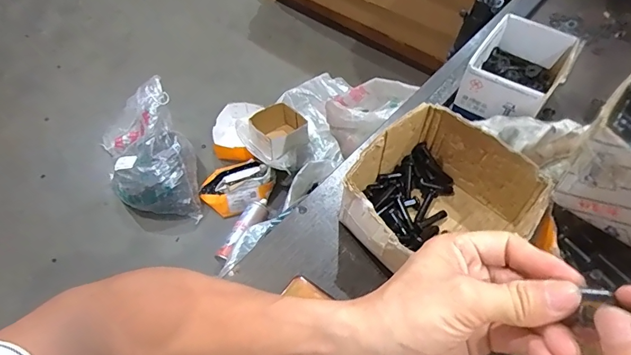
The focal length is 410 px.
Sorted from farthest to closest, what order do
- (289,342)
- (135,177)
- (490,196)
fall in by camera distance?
(135,177) > (490,196) > (289,342)

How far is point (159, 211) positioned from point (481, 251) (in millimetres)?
1012

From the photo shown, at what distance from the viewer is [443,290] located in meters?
0.232

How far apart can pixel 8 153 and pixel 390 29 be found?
125.4 centimetres

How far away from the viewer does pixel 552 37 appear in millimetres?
482

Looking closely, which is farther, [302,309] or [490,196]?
[490,196]

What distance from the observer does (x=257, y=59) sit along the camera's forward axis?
145.3 centimetres

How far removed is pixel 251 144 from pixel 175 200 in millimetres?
259

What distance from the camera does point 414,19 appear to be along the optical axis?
1.358 meters

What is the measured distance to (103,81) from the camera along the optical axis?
1376 millimetres

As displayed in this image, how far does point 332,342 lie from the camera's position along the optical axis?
0.829ft

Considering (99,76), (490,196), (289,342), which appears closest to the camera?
(289,342)

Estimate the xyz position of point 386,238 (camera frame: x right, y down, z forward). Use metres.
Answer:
(0.055, 0.047, 0.323)

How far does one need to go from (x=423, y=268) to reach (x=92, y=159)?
1.215 metres

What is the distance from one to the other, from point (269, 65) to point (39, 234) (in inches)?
35.19

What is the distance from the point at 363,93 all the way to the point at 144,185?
2.031 feet

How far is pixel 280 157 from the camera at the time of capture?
1126 millimetres

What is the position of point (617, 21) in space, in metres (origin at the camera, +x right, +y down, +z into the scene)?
(0.426, -0.220, 0.590)

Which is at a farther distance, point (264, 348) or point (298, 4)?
point (298, 4)

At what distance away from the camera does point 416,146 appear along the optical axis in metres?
0.438

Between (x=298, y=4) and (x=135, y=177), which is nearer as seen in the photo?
(x=135, y=177)

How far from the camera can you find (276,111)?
4.001 feet

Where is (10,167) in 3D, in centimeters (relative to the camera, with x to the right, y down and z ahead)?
(-85.6, -2.8, 114.4)
